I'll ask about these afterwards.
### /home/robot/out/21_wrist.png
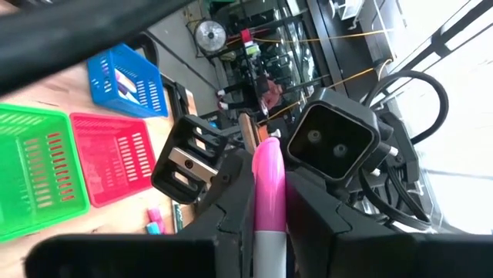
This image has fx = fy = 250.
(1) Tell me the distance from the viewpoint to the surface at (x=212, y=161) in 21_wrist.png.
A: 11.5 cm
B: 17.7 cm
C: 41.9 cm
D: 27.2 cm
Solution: B
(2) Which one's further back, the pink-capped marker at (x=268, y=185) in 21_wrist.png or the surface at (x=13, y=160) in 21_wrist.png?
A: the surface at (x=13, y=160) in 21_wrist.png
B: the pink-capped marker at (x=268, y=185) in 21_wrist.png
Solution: A
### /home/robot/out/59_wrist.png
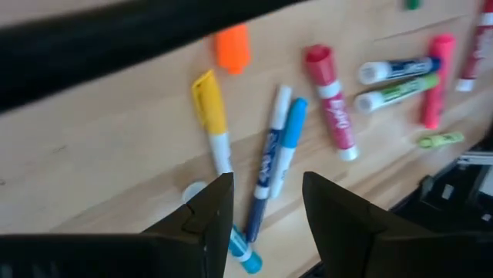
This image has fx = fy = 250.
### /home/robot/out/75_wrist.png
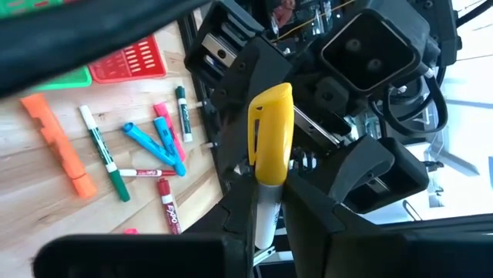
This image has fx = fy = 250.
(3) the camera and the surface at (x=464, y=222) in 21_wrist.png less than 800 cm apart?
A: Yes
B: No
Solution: A
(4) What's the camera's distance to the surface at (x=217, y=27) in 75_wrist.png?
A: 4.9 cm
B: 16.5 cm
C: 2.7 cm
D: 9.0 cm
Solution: B
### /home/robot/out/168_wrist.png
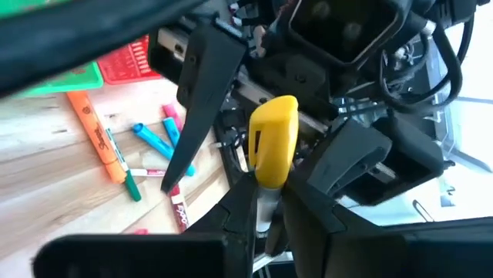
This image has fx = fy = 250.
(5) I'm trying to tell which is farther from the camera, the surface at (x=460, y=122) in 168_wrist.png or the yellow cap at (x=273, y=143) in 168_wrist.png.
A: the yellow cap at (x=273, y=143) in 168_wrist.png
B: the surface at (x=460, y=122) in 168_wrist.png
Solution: B
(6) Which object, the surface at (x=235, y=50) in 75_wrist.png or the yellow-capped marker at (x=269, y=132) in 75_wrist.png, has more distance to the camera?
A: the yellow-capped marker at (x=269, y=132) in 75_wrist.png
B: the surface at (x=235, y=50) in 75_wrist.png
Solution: B
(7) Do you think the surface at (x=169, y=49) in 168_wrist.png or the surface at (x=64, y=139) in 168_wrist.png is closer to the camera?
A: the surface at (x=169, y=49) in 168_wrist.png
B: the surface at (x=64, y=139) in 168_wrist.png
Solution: A
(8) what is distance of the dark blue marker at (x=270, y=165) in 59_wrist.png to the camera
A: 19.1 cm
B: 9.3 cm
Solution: A
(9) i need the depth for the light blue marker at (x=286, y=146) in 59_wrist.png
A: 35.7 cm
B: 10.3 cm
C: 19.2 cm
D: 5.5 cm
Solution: C
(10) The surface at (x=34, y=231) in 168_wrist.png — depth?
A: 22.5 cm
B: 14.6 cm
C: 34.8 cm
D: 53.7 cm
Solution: A
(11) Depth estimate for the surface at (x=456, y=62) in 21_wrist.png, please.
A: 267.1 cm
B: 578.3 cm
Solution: A
